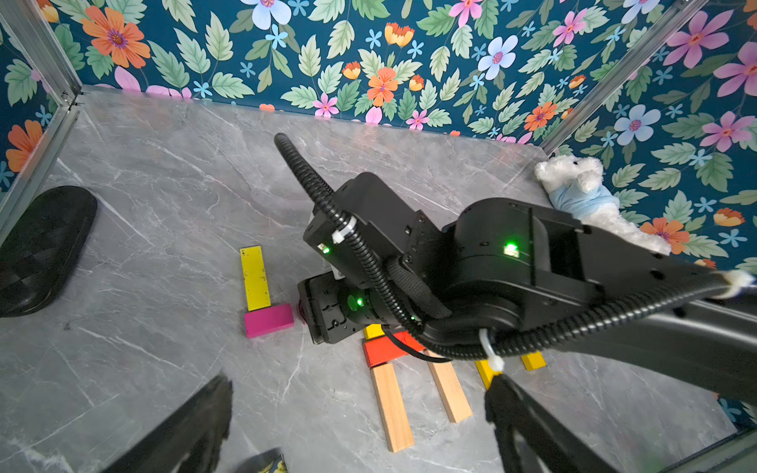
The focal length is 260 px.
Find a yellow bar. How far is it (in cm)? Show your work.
Pixel: (253, 270)
Opposite edges: (250, 247), (259, 308)
Size in the image = √((259 − 250)² + (308 − 247)²) = 62 px
True size ≈ 8.6 cm
Distance = focal length × true size / size in the image = 260 × 8.6 / 62 = 36.1 cm
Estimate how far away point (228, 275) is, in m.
0.374
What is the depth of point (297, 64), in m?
0.529
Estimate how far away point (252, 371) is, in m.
0.324
